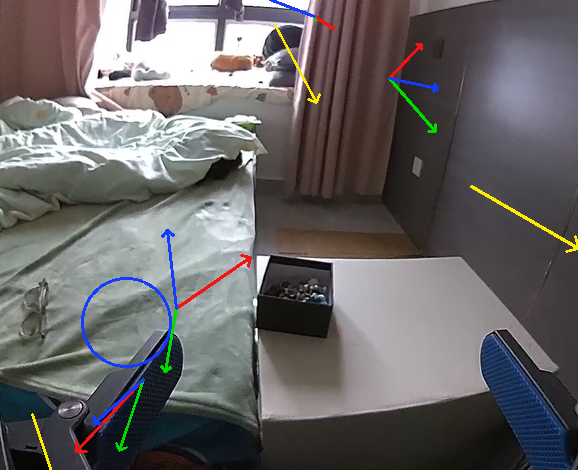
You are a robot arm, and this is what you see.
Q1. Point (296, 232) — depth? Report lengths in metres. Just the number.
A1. 1.751

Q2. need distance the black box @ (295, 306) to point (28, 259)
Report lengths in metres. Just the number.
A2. 0.533

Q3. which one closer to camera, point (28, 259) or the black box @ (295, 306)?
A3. black box @ (295, 306)

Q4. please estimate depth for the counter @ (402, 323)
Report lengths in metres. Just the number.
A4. 0.522

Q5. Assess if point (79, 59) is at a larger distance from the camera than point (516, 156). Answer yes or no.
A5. yes

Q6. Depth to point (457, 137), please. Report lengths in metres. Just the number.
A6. 1.305

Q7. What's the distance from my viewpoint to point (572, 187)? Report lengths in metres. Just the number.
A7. 0.707

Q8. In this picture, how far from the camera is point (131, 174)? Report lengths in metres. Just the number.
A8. 0.847

